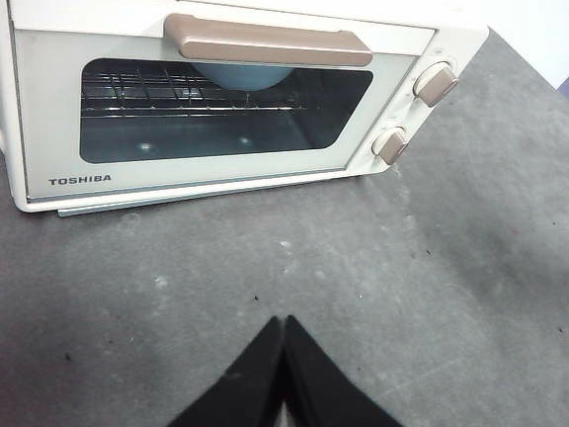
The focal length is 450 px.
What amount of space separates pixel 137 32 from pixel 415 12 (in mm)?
200

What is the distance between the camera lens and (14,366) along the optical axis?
287 mm

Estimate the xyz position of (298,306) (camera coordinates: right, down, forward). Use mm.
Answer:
(13, 82, 392)

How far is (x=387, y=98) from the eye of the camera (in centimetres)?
40.4

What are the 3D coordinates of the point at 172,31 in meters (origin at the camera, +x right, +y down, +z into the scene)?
(-0.060, -0.098, 0.244)

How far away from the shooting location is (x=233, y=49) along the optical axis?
0.831 ft

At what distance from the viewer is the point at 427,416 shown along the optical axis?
0.368 meters

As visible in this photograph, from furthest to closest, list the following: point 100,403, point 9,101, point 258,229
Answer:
point 258,229
point 100,403
point 9,101

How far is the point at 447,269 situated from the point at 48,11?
16.86 inches

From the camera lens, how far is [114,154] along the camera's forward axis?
32.2 centimetres

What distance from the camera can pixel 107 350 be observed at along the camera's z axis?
1.026ft

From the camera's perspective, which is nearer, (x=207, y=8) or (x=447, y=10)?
(x=207, y=8)

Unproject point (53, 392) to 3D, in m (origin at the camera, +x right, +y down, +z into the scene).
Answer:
(-0.147, 0.114, 0.285)

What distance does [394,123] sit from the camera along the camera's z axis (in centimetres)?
43.5

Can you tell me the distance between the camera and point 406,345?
1.335 ft

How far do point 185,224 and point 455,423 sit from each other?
28.6cm

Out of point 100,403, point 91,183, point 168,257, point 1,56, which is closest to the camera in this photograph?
point 1,56

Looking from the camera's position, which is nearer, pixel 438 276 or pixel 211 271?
pixel 211 271

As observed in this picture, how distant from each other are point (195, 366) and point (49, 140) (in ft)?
0.602

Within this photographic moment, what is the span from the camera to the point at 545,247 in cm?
58.4

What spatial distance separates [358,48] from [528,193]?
0.473 metres

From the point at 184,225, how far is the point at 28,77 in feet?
0.602

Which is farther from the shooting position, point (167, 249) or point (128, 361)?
point (167, 249)
